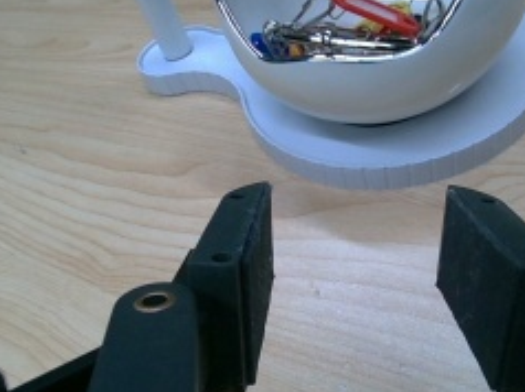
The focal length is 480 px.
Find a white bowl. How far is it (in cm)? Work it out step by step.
Position in the image: (369, 91)
Endpoints: (226, 33), (512, 33)
Span in pixels = 512 − 226 = 286 px
Actual span ≈ 11.6 cm
Depth = focal length × actual span / span in pixels = 480 × 11.6 / 286 = 19.5 cm
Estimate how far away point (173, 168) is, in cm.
26.9
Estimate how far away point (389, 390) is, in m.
0.170
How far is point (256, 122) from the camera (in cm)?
25.6
